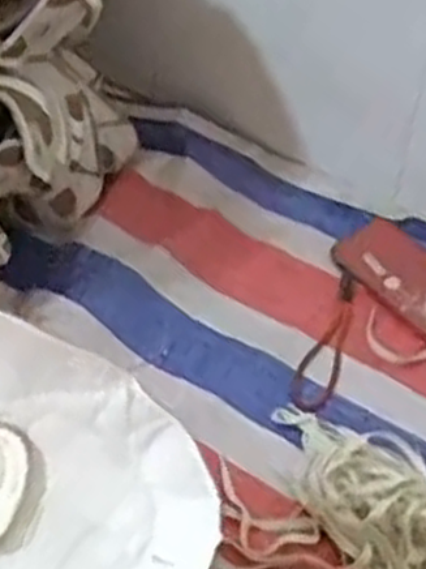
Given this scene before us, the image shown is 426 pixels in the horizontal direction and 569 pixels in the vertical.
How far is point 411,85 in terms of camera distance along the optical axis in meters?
0.887

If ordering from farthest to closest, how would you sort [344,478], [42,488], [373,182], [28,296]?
[373,182], [28,296], [344,478], [42,488]

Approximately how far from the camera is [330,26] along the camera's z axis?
2.908ft

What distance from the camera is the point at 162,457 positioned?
16.56 inches

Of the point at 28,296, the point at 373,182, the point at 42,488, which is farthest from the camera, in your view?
the point at 373,182

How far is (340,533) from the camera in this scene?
760 mm

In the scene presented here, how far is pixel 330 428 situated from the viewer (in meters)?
0.831

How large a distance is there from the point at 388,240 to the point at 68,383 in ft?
1.931

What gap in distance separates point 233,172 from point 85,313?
23.0 centimetres

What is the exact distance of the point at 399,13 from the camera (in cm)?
81.9

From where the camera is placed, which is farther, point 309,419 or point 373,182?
point 373,182

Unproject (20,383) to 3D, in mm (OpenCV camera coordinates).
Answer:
(-83, 42, 420)

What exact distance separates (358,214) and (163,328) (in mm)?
233

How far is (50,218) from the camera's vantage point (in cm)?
92.9

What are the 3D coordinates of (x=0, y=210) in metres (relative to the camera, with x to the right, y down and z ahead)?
(-0.202, -0.070, 0.923)

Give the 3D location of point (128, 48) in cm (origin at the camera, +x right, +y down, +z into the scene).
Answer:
(-8.9, -24.9, 102.6)

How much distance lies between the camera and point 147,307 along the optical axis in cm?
89.3

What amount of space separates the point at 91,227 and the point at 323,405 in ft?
0.896

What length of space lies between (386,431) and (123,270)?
270 mm

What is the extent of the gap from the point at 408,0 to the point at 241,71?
0.767 feet

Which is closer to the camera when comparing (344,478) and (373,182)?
(344,478)

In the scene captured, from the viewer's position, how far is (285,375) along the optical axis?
86.5cm

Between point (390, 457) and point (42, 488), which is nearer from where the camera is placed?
point (42, 488)
